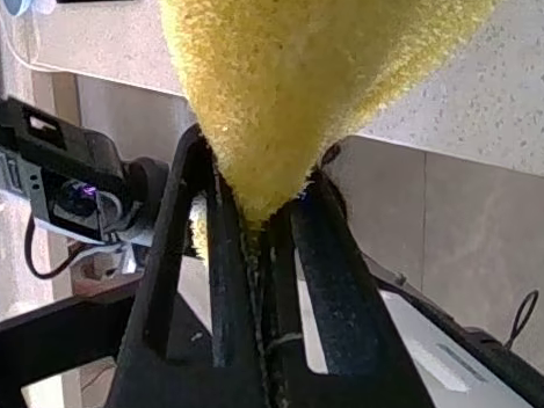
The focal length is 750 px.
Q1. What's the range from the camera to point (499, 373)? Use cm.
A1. 52.9 cm.

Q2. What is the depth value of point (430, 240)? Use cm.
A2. 186.7 cm.

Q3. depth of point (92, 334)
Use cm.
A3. 38.4 cm.

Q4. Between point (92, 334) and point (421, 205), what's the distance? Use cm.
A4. 156.9 cm.

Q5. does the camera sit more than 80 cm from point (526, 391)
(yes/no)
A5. No.

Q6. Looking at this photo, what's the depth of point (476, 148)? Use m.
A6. 0.477 m.

